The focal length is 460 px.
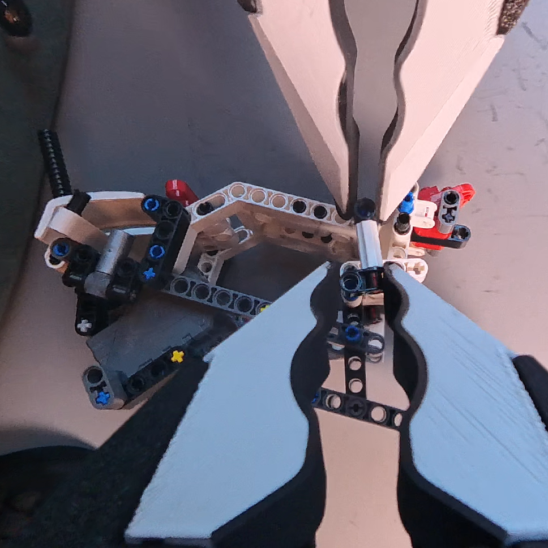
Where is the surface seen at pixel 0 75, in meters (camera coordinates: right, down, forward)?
(-0.109, -0.081, 0.230)

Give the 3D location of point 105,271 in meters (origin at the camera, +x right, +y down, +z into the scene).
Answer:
(-0.053, 0.001, 0.170)

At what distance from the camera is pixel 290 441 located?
75 mm

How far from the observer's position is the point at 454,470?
6.5 cm

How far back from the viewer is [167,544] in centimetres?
6.3

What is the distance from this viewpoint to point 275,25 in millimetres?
124

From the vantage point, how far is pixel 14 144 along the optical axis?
24.0cm

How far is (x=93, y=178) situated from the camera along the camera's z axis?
249 millimetres

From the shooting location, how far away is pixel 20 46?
0.771 ft

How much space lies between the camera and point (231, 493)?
68 mm

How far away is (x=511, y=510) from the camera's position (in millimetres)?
57

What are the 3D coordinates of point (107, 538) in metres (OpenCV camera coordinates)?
(-0.022, 0.037, 0.065)
